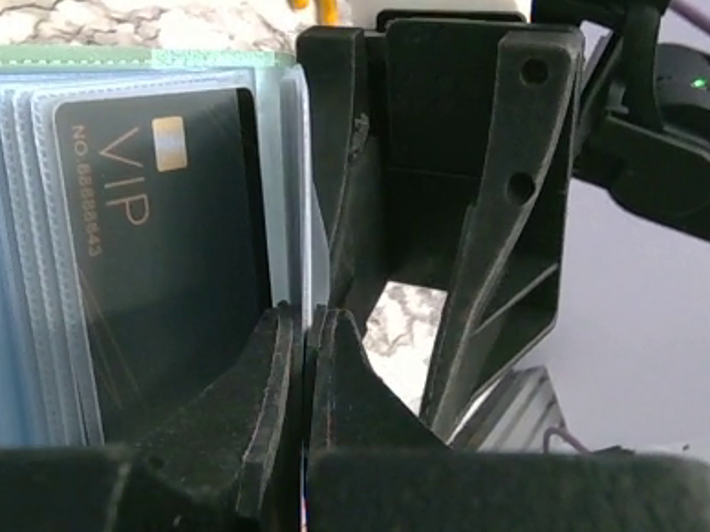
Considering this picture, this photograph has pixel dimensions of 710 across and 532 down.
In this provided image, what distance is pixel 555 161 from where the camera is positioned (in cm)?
21.9

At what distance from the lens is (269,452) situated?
0.080 m

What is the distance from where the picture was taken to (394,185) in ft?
0.834

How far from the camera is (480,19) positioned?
22.5cm

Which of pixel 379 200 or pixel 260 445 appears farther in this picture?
pixel 379 200

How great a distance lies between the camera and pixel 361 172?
22.9 centimetres

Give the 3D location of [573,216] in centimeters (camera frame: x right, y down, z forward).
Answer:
(23.3, -5.3, 76.8)

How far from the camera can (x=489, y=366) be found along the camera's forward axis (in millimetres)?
232

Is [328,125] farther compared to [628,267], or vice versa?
[628,267]

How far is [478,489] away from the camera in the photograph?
3.3 cm

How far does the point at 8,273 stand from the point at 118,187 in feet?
0.086

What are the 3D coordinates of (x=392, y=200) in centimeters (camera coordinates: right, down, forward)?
(1.3, -2.4, 25.8)

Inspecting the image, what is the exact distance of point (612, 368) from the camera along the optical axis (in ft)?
2.588

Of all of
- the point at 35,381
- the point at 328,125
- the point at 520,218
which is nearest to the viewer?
the point at 35,381

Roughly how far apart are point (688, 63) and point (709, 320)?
1.626 feet

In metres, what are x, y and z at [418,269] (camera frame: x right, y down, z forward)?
(0.024, 0.001, 0.270)

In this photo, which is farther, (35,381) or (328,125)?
(328,125)

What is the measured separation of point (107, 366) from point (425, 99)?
0.449ft

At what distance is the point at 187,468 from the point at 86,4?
36.4 centimetres

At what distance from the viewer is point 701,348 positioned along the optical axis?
29.20 inches

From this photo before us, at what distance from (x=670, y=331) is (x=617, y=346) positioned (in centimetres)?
5.6

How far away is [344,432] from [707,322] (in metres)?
0.744

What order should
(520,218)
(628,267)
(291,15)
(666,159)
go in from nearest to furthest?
1. (520,218)
2. (666,159)
3. (291,15)
4. (628,267)
